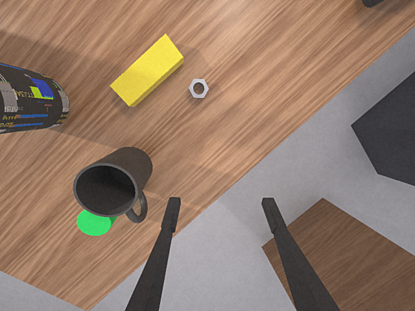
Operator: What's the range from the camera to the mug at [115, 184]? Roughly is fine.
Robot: About 0.25 m.
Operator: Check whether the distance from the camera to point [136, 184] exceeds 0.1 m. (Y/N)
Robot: Y.
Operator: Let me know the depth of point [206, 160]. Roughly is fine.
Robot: About 0.28 m.
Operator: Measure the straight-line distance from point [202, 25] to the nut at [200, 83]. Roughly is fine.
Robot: About 0.08 m.
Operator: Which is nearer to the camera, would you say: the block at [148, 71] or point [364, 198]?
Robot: The block at [148, 71].
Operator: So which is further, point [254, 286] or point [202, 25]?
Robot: Point [254, 286].
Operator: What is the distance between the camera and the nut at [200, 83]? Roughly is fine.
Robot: About 0.23 m.
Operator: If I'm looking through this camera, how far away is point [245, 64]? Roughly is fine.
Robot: About 0.24 m.
